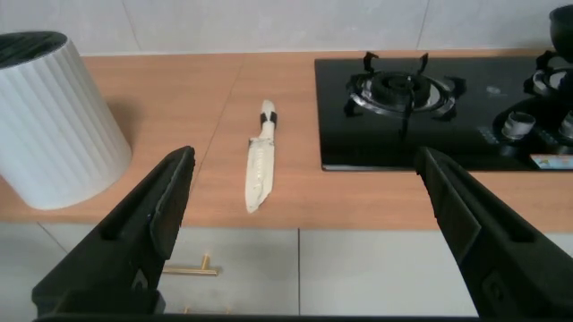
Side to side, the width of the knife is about 4.3 centimetres.
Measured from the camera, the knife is 46.6 centimetres away.
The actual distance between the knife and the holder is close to 27.3 centimetres.
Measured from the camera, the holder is 35.9 centimetres away.
